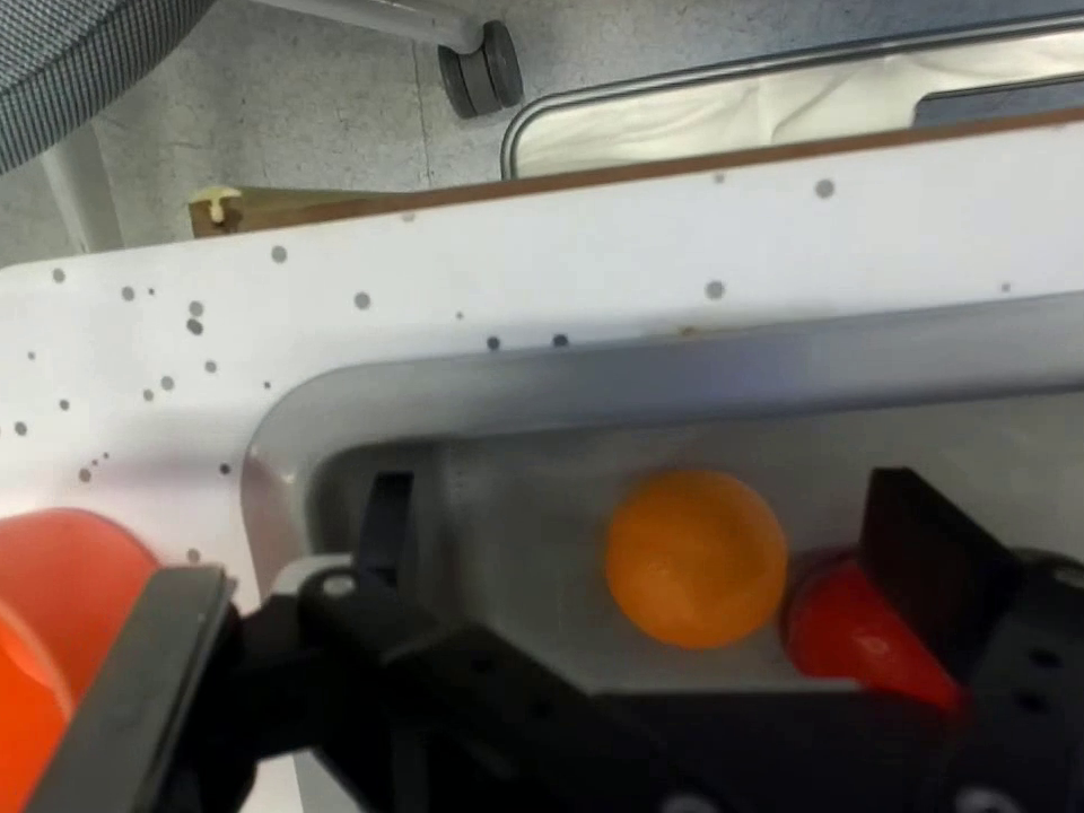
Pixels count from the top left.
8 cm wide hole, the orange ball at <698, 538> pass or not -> yes
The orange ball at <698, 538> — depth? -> 16.1 cm
